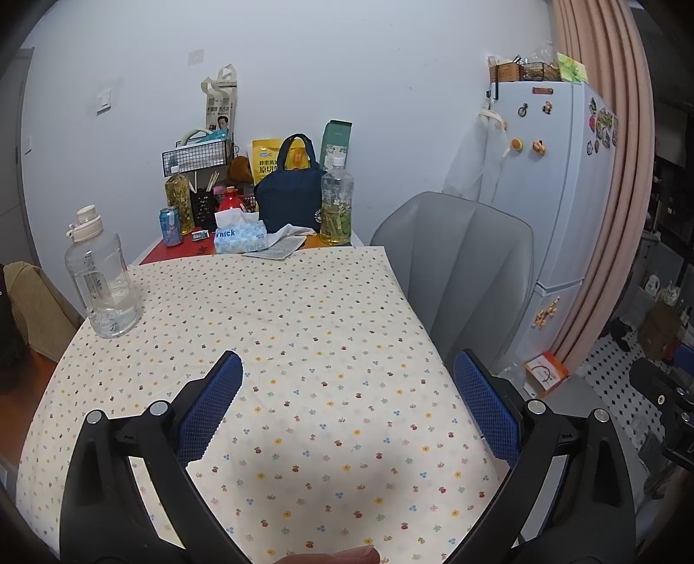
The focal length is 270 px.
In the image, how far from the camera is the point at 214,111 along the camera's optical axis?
29.42 inches

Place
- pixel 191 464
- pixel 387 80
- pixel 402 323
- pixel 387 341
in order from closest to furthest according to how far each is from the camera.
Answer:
pixel 191 464 → pixel 387 341 → pixel 402 323 → pixel 387 80

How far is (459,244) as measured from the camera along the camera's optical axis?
0.689m

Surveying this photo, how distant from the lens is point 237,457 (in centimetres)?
22.3

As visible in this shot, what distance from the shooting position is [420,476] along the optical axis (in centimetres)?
21.6

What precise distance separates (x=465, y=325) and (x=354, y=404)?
0.473 metres

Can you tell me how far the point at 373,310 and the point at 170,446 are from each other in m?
0.437

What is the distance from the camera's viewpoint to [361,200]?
113.5 centimetres

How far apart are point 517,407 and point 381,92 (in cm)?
117.7

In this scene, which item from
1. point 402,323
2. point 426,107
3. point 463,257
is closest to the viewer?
point 402,323

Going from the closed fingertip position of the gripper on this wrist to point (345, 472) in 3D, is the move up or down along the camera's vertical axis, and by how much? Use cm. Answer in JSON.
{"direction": "down", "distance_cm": 16.7}

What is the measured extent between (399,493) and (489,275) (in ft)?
1.816

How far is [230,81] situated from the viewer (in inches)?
28.85

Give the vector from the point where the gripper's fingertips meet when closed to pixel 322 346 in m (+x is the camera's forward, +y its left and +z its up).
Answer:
(0.259, 0.035, -0.069)

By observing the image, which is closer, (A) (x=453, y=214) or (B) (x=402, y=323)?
(B) (x=402, y=323)

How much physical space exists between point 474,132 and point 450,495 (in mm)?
1344

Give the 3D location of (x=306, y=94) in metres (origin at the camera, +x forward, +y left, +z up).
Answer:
(0.862, 0.156, 0.719)

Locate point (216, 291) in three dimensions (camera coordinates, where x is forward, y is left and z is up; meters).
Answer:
(0.497, 0.264, -0.029)

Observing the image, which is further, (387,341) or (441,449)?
(387,341)

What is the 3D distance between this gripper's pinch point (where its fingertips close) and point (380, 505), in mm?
200

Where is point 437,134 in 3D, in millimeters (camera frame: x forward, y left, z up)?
(1043, -414, 651)

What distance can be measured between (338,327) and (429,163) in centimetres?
99.1

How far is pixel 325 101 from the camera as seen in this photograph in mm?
893

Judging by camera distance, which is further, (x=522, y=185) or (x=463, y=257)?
(x=522, y=185)

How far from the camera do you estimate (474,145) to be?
105.7 cm

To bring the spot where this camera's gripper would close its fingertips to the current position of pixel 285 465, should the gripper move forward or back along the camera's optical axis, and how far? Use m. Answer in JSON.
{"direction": "forward", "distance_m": 0.093}

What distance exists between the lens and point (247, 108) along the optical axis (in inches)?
32.95
